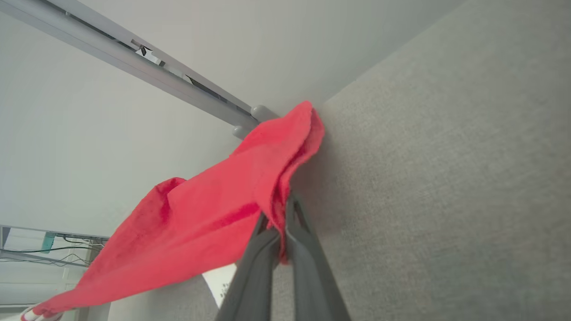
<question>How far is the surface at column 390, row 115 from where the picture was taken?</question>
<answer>20.4 cm</answer>
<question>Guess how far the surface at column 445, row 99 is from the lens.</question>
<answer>17.7 cm</answer>
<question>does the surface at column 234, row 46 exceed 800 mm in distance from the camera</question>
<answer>No</answer>
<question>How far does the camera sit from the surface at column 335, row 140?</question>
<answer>23.1 cm</answer>
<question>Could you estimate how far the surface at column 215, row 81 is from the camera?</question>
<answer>49.1 cm</answer>
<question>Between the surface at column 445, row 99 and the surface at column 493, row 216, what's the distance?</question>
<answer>9.1 cm</answer>
